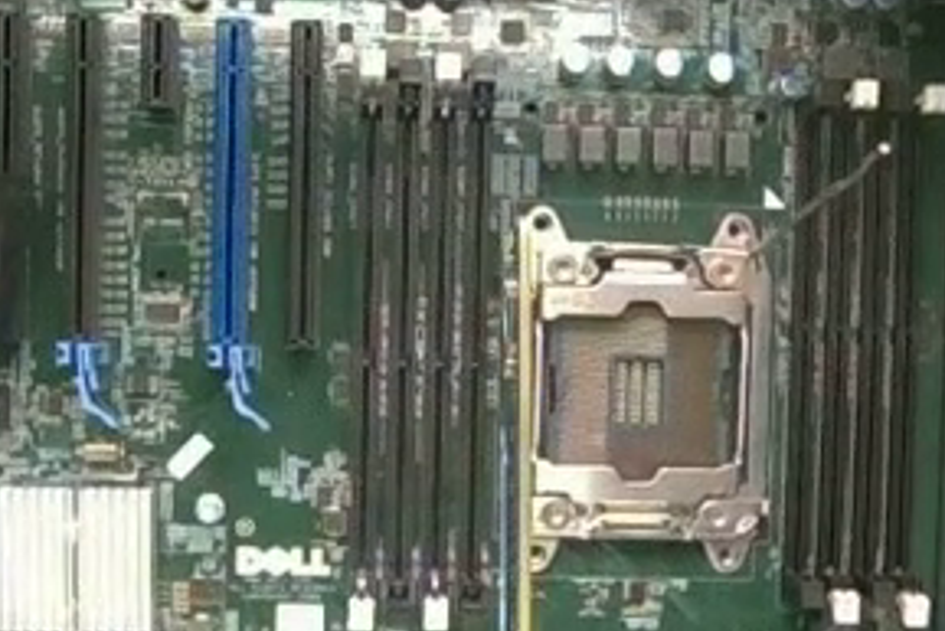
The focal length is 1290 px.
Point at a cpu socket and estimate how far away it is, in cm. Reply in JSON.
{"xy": [649, 374], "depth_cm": 37.0}
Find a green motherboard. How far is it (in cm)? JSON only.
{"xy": [351, 161], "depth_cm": 36.4}
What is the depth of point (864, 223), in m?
0.372
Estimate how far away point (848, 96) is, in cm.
35.8
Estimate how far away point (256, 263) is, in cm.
36.4
